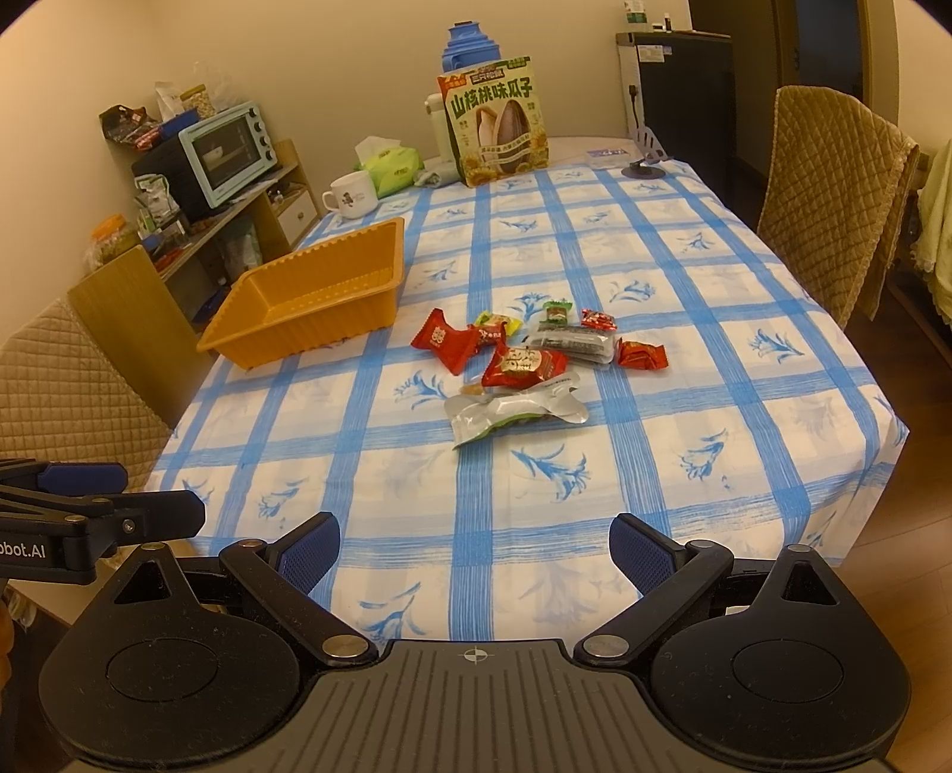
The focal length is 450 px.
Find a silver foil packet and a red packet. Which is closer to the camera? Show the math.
Silver foil packet: at (474, 414), depth ≈ 37.1 cm
Red packet: at (454, 347), depth ≈ 43.1 cm
Depths: 37.1 < 43.1
Closer to the camera: silver foil packet
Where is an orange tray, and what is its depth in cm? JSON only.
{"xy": [289, 299], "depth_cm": 63.6}
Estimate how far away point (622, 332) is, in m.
0.425
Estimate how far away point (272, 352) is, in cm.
51.0
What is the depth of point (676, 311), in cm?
43.2
